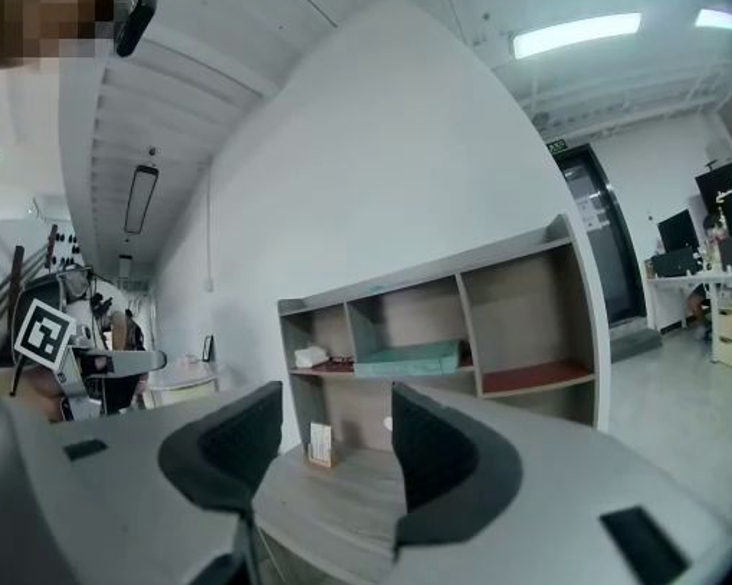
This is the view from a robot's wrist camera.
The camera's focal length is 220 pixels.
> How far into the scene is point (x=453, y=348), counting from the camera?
507 millimeters
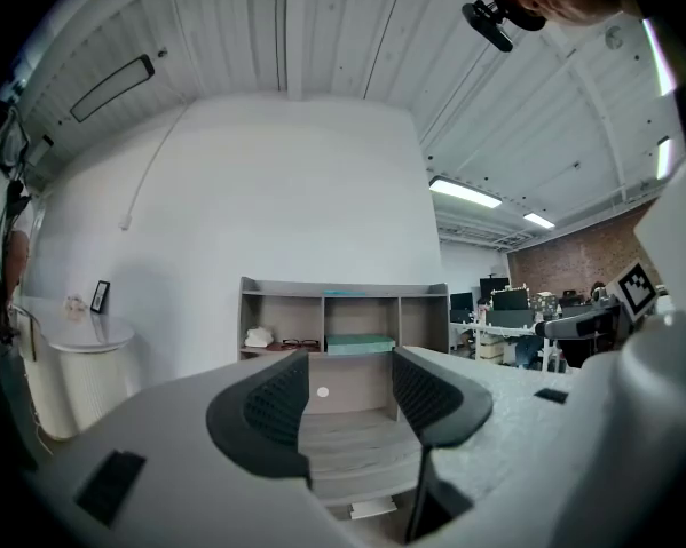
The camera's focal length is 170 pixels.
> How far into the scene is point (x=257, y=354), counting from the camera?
659 millimeters
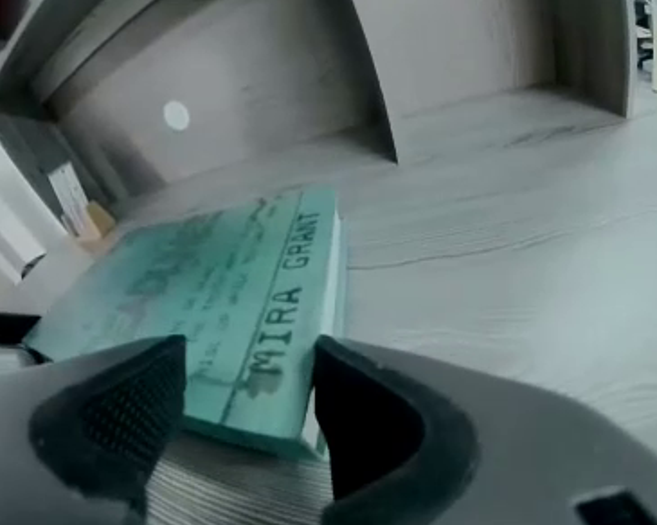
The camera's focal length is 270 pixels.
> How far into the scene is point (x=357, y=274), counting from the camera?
184 millimeters
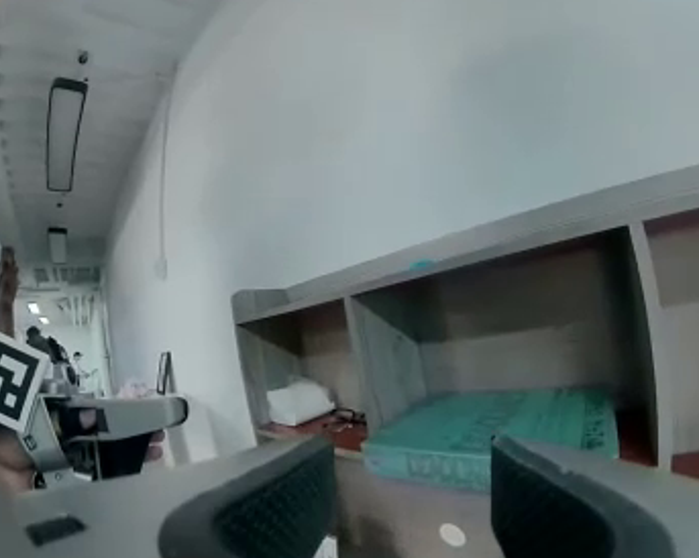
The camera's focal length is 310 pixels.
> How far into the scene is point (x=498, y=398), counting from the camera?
342 millimeters
